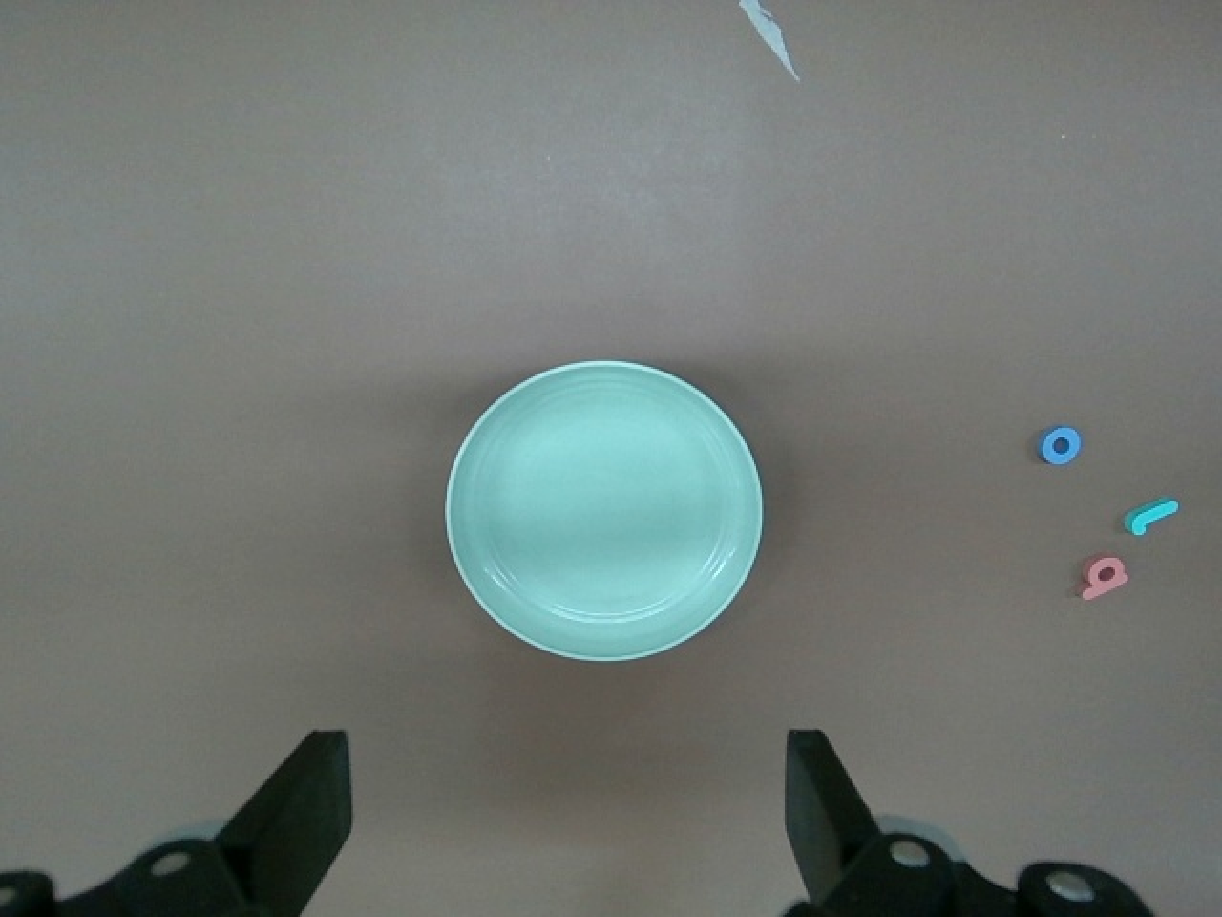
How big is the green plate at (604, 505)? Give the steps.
Actual span ≈ 19.6 cm
Opposite edges: (447, 511), (760, 511)
Apparent span = 760 - 447 = 313 px
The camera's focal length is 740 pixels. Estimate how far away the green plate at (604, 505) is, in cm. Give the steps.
Distance = focal length × actual span / apparent span = 740 × 19.6 / 313 = 46.3 cm
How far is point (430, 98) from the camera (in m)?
0.422
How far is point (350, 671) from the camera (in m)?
0.514
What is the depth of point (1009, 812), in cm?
55.3
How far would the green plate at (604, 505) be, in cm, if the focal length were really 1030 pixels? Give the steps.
Distance = focal length × actual span / apparent span = 1030 × 19.6 / 313 = 64.5 cm
